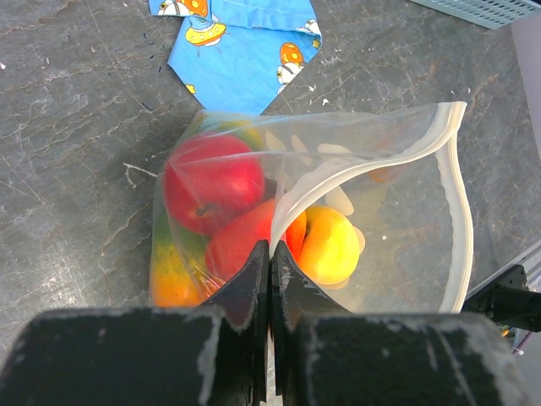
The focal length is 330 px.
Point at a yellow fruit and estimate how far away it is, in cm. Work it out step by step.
Position in the image: (330, 253)
Edges: (324, 284), (336, 211)
Size in the image = √((336 - 324)² + (284 - 211)²) = 74 px
Real size ≈ 5.8 cm
Depth = focal length × real size / size in the image = 330 × 5.8 / 74 = 25.9 cm
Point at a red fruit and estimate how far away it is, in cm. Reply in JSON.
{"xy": [207, 190], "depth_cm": 25.1}
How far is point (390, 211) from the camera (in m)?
0.471
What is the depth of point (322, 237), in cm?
24.7
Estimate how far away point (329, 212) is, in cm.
26.2
